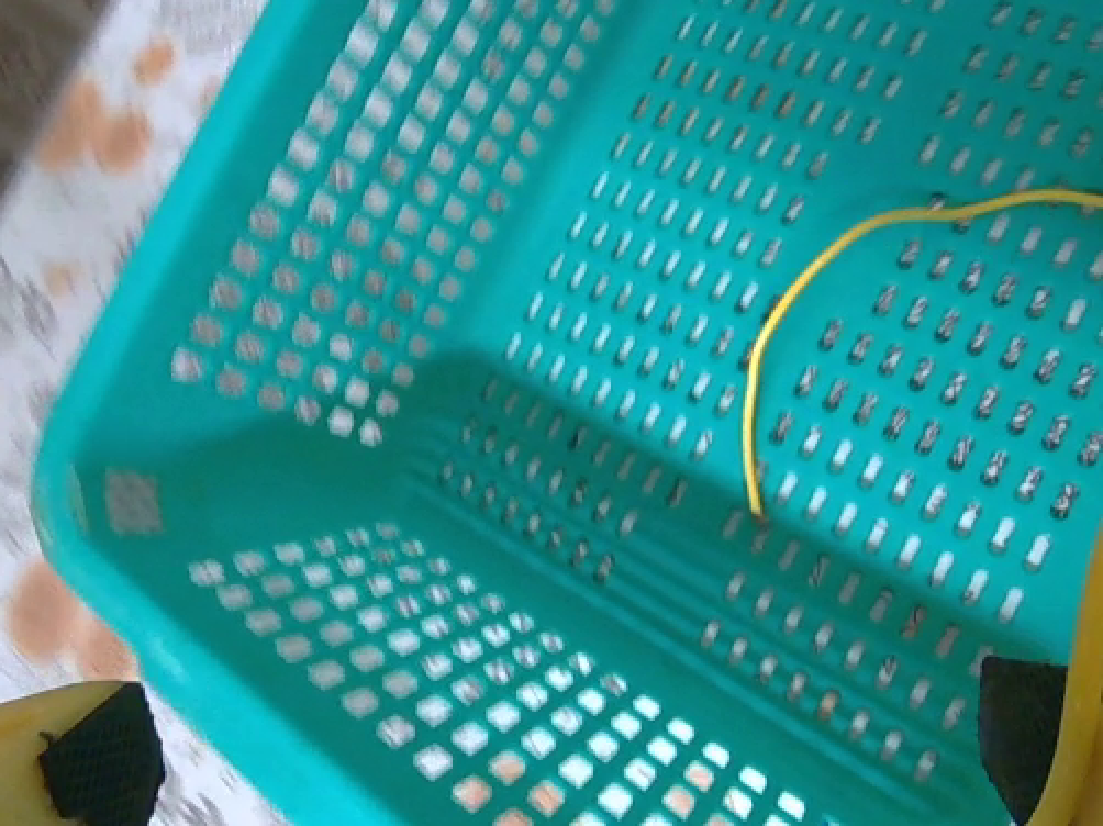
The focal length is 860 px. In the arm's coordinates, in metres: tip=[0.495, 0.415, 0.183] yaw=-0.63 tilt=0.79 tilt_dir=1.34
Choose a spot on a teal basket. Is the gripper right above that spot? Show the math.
Teal basket: at (405, 304)
Spot straight below the gripper: (782, 664)
Error right in the image ≈ -0.102 m
Error up in the image ≈ 0.110 m
Image right, in the arm's axes = (cos(yaw), sin(yaw)) = (cos(-0.63), sin(-0.63)) = (0.808, -0.589)
Image up, in the arm's axes = (-sin(yaw), cos(yaw)) = (0.589, 0.808)
Move = error right × image right + error up × image up = -0.102 × (0.808, -0.589) + 0.110 × (0.589, 0.808) = (-0.018, 0.149) m
Goal = tip + move = (0.495, 0.415) + (-0.018, 0.149) = (0.477, 0.564) m
Distance to move = √((-0.018)² + 0.149²) = 0.150 m
Lined up (within 0.02 m)? 0.150 ≥ 0.02, so no
